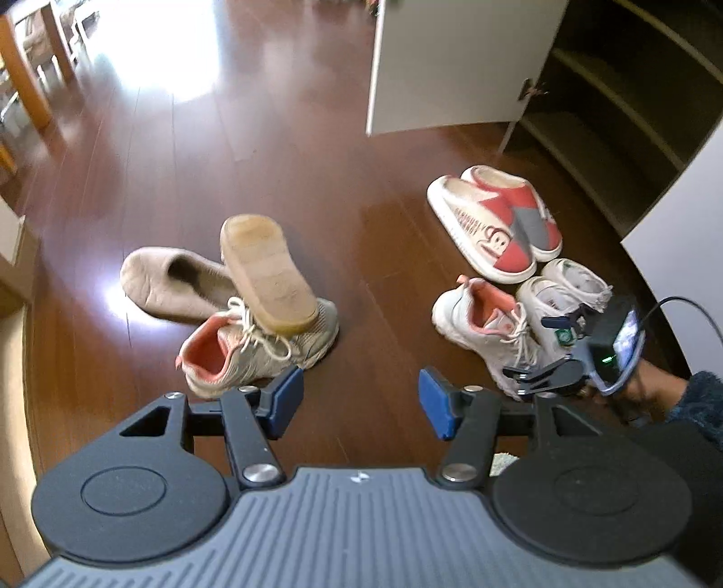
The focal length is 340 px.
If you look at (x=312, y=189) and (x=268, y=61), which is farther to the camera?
(x=268, y=61)

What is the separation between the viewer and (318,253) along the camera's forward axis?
58.7 centimetres

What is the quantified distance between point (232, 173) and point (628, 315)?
747mm

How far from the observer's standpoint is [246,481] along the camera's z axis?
2.25 inches

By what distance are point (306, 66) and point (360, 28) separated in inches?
20.06

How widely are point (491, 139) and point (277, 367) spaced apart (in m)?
0.774

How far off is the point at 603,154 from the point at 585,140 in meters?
0.059

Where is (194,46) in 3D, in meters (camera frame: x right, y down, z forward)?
(-0.759, -1.101, 1.042)

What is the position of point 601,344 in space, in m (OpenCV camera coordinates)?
(0.239, 0.050, 0.280)

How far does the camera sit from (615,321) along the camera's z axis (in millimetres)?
284

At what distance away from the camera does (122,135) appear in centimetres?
73.6

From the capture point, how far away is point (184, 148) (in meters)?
0.703

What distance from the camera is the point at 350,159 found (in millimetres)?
704

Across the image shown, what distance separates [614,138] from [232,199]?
964 mm

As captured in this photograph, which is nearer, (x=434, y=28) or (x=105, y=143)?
(x=434, y=28)

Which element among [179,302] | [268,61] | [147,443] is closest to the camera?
[147,443]

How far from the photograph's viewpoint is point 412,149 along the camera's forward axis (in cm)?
73.9

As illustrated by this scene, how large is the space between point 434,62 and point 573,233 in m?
0.489

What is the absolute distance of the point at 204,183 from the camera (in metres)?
0.650

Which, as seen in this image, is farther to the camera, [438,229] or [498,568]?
[438,229]

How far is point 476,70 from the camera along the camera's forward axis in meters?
0.503

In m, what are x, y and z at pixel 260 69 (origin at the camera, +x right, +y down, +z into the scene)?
(-0.353, -0.758, 0.908)

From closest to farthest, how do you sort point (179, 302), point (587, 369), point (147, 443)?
1. point (147, 443)
2. point (587, 369)
3. point (179, 302)
